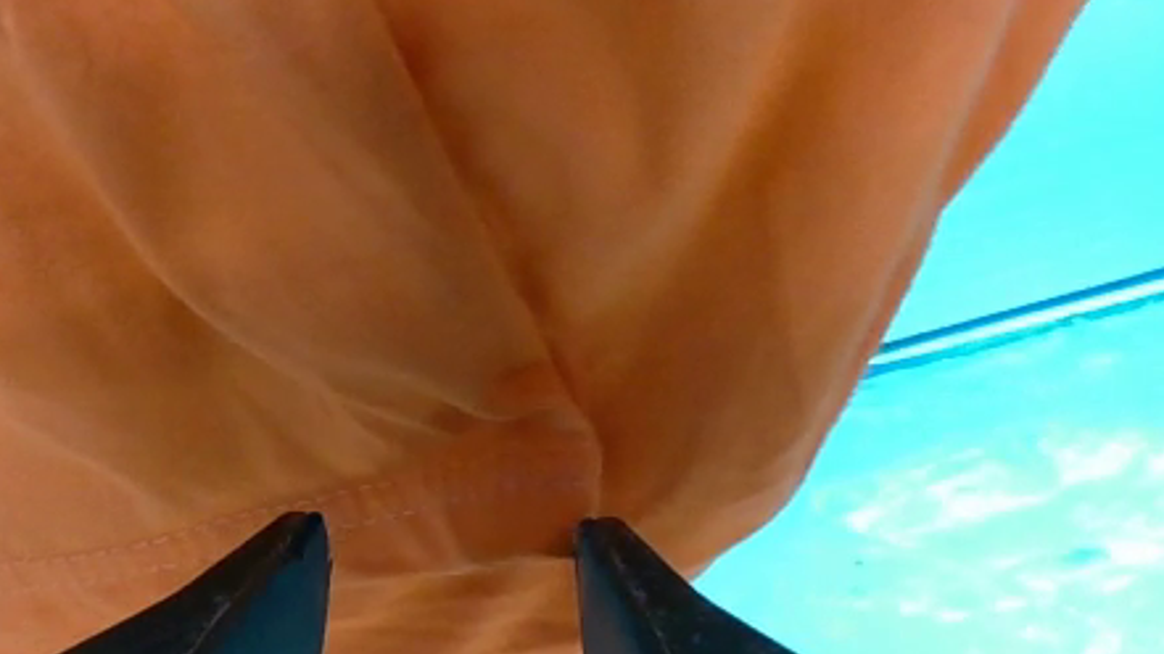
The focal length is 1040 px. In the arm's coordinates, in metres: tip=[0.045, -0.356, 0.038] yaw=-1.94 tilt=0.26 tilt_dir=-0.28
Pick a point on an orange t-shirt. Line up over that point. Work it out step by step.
Orange t-shirt: at (157, 162)
Going straight down, the gripper lands at: (450, 463)
Gap right in the picture ~ -0.033 m
Gap up in the picture ~ 0.055 m
Picture right, in the arm's axes = (cos(yaw), sin(yaw)) = (cos(-1.94), sin(-1.94)) = (-0.361, -0.933)
Picture up, in the arm's axes = (-sin(yaw), cos(yaw)) = (0.933, -0.361)
Move = gap right * picture right + gap up * picture up = -0.033 * (-0.361, -0.933) + 0.055 * (0.933, -0.361) = (0.063, 0.011) m
Goal = tip + move = (0.045, -0.356) + (0.063, 0.011) = (0.108, -0.345) m
Length of the move = sqrt(0.063**2 + 0.011**2) = 0.064 m
Lined up already (within 0.02 m)? 0.064 >= 0.02, so no
